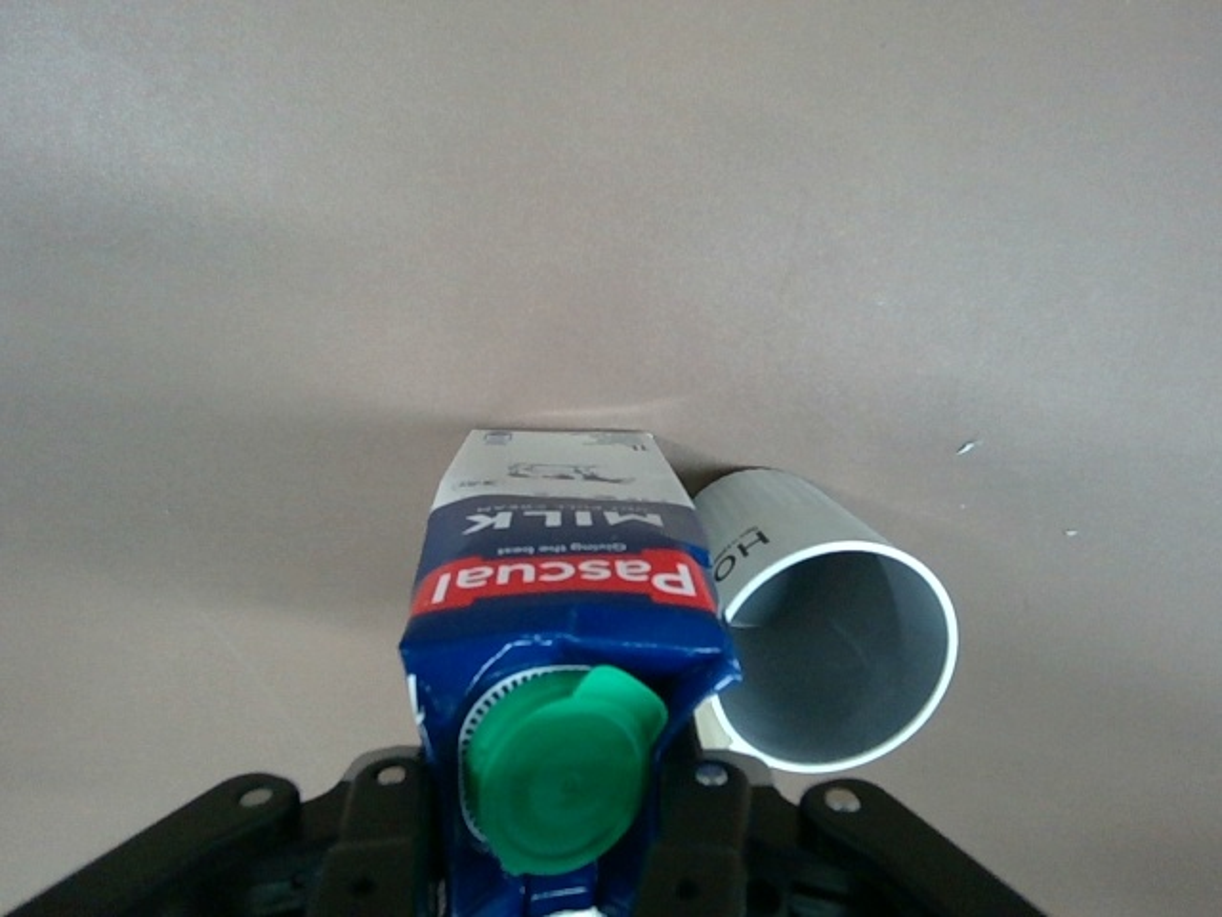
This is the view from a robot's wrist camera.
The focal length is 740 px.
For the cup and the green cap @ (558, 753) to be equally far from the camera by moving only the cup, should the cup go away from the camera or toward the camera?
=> Toward the camera
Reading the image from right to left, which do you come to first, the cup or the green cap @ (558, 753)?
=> The cup
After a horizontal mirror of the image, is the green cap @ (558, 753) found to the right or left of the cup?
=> Right
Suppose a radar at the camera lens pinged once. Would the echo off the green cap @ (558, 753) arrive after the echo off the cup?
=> No
